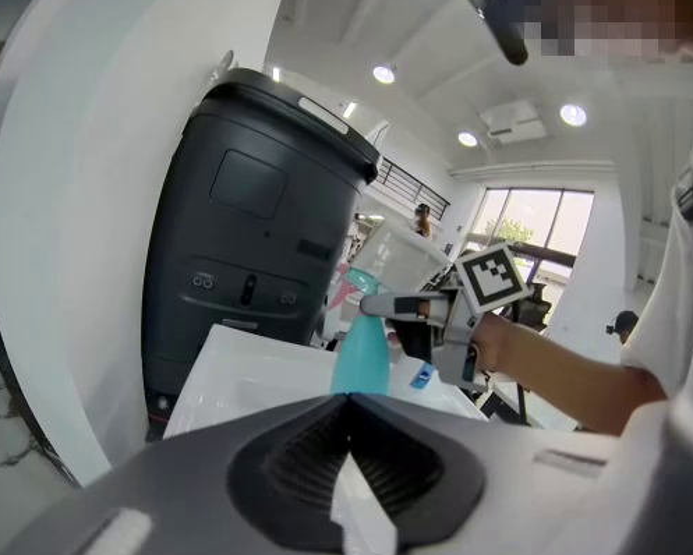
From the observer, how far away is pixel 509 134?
3807 millimetres

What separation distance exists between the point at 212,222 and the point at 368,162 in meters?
0.43

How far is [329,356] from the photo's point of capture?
47.1 cm

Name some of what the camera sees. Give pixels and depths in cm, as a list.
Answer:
- table [244,378]: 30.7 cm
- bottle [360,346]: 26.0 cm

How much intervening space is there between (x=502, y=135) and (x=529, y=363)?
6.42 metres

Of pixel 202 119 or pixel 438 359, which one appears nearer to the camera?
pixel 438 359

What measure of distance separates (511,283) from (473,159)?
7254mm

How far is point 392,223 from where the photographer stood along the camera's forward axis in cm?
72.2

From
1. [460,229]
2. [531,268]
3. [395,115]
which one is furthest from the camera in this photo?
[460,229]

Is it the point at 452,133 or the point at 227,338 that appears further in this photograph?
the point at 452,133

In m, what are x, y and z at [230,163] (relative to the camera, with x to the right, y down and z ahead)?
(-0.254, -0.256, 0.403)

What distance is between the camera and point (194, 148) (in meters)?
0.36

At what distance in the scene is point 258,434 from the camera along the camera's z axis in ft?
0.19

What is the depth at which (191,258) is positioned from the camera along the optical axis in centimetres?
42.1

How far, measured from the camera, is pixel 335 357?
473 millimetres

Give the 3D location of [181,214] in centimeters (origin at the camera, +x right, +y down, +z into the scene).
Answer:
(-36.1, -14.6, 38.7)

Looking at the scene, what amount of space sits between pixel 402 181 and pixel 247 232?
20.382ft

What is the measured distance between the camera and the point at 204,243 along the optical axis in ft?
1.40
